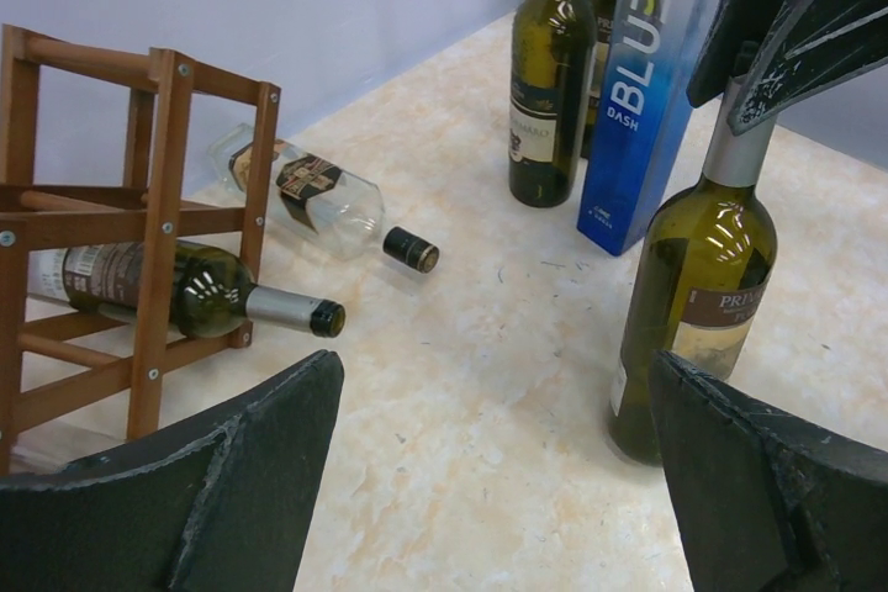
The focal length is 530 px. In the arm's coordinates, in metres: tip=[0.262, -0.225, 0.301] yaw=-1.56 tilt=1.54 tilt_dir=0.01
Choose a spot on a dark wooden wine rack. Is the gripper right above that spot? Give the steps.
Dark wooden wine rack: at (24, 216)
Where the gripper would land: (510, 578)
Error right in the image ~ -0.249 m
Error up in the image ~ 0.126 m
Image right, in the arm's axes = (cos(yaw), sin(yaw)) = (cos(-1.56), sin(-1.56)) = (0.011, -1.000)
Image up, in the arm's axes = (-sin(yaw), cos(yaw)) = (1.000, 0.011)
Move = error right * image right + error up * image up = -0.249 * (0.011, -1.000) + 0.126 * (1.000, 0.011) = (0.123, 0.250) m
New position = tip + move = (0.262, -0.225) + (0.123, 0.250) = (0.385, 0.025) m
Length of the move = sqrt(0.123**2 + 0.250**2) = 0.279 m
Lined up (within 0.02 m)? 0.279 >= 0.02, so no
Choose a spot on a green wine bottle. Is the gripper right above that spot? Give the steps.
Green wine bottle: at (711, 246)
Where the gripper would land: (510, 578)
Error right in the image ~ 0.115 m
Error up in the image ~ 0.124 m
Image right, in the arm's axes = (cos(yaw), sin(yaw)) = (cos(-1.56), sin(-1.56)) = (0.011, -1.000)
Image up, in the arm's axes = (-sin(yaw), cos(yaw)) = (1.000, 0.011)
Move = error right * image right + error up * image up = 0.115 * (0.011, -1.000) + 0.124 * (1.000, 0.011) = (0.125, -0.114) m
New position = tip + move = (0.262, -0.225) + (0.125, -0.114) = (0.387, -0.339) m
Length of the move = sqrt(0.125**2 + (-0.114)**2) = 0.169 m
Lined up (within 0.02 m)? 0.169 >= 0.02, so no
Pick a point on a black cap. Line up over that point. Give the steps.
Black cap: at (405, 247)
Where the gripper would land: (510, 578)
Error right in the image ~ -0.091 m
Error up in the image ~ 0.265 m
Image right, in the arm's axes = (cos(yaw), sin(yaw)) = (cos(-1.56), sin(-1.56)) = (0.011, -1.000)
Image up, in the arm's axes = (-sin(yaw), cos(yaw)) = (1.000, 0.011)
Move = error right * image right + error up * image up = -0.091 * (0.011, -1.000) + 0.265 * (1.000, 0.011) = (0.264, 0.094) m
New position = tip + move = (0.262, -0.225) + (0.264, 0.094) = (0.526, -0.131) m
Length of the move = sqrt(0.264**2 + 0.094**2) = 0.280 m
Lined up before the move (within 0.02 m)? 0.280 >= 0.02, so no
